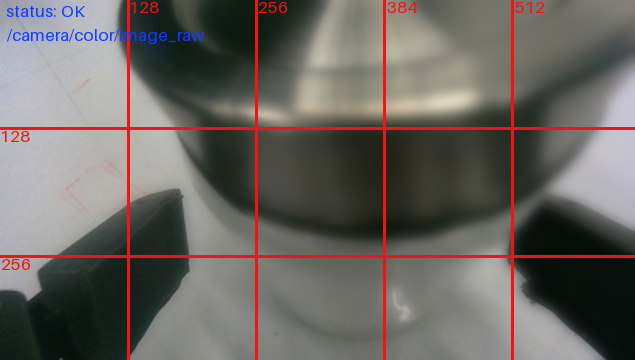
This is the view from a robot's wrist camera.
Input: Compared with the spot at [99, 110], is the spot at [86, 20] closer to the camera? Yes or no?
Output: no
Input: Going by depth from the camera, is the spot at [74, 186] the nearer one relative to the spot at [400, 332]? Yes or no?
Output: no
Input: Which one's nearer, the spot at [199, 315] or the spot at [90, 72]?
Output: the spot at [199, 315]
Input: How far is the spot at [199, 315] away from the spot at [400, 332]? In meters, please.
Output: 0.074 m
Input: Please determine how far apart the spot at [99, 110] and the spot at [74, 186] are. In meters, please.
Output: 0.054 m
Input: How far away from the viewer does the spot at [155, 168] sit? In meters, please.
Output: 0.163 m
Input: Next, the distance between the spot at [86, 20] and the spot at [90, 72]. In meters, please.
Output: 0.069 m
